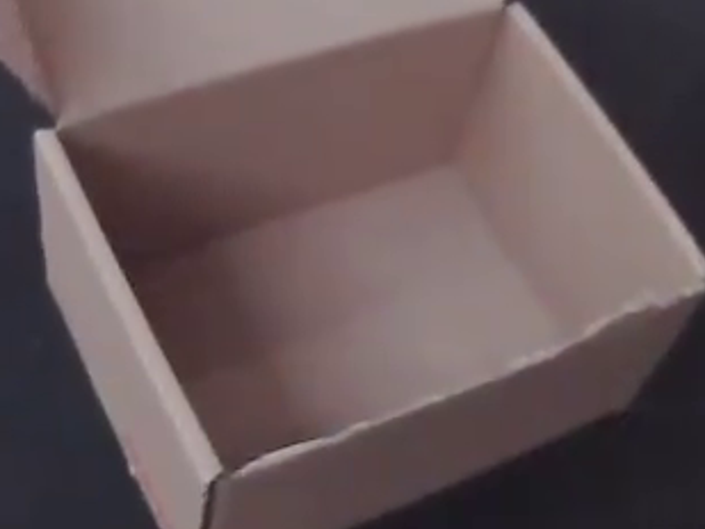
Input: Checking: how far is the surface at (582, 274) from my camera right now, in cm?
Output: I'd say 43.9 centimeters.
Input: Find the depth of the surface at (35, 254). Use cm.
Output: It's 44.9 centimeters away.
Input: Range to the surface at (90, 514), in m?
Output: 0.396 meters or so.
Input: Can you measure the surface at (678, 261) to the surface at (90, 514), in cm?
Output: approx 20.5 centimeters
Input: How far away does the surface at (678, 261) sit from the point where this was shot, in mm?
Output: The surface at (678, 261) sits about 385 millimeters away.
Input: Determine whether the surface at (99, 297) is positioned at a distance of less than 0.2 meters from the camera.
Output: No.
